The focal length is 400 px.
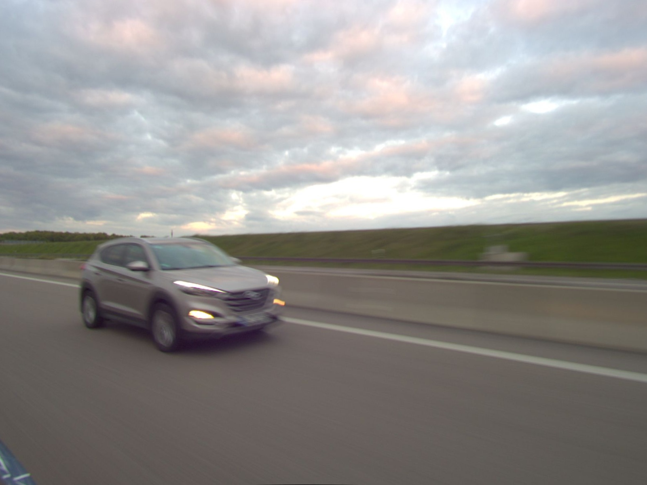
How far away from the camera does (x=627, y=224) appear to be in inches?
1015

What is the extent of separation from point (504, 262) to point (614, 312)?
23.6 metres

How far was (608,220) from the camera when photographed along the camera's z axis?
102 feet

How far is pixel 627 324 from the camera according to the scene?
18.5 ft

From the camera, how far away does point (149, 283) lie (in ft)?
27.9

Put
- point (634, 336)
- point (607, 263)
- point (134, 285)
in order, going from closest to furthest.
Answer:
point (634, 336), point (134, 285), point (607, 263)

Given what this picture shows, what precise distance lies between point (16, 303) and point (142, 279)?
5.28m

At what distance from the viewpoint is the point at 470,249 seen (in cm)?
2974

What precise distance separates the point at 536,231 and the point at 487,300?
1001 inches

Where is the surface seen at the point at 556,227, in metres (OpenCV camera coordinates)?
(16.06, -1.02, 28.44)

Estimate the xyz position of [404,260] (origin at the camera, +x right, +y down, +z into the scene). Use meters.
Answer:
(6.44, 1.42, 32.26)

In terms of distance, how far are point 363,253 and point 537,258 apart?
13.8 meters

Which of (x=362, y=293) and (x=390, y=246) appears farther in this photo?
(x=390, y=246)

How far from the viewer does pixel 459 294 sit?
711 cm

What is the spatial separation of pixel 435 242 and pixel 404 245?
2.61 meters

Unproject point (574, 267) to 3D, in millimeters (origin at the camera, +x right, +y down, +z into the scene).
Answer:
(13029, 1285, 21487)

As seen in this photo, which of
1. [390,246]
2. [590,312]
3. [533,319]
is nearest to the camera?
[590,312]

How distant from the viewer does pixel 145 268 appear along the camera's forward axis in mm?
8735

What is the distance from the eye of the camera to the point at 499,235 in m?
30.4

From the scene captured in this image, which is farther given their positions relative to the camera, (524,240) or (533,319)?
(524,240)

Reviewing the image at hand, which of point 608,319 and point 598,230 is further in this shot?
point 598,230

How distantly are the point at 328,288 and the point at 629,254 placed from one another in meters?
22.7

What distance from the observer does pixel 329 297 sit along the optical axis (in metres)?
8.90
